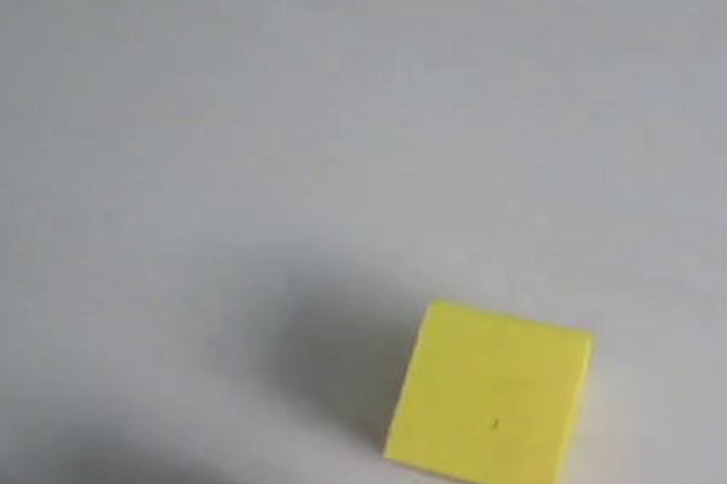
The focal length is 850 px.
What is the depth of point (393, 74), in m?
0.40
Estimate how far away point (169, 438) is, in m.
0.37
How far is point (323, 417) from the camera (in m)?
0.36
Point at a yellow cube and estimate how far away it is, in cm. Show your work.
Location: (488, 405)
Edge pixels: (408, 376), (574, 419)
Size in pixels = sqrt((574 - 408)^2 + (419 - 376)^2) = 171 px
True size ≈ 6.0 cm
Distance = focal length * true size / size in pixels = 850 * 6.0 / 171 = 29.8 cm
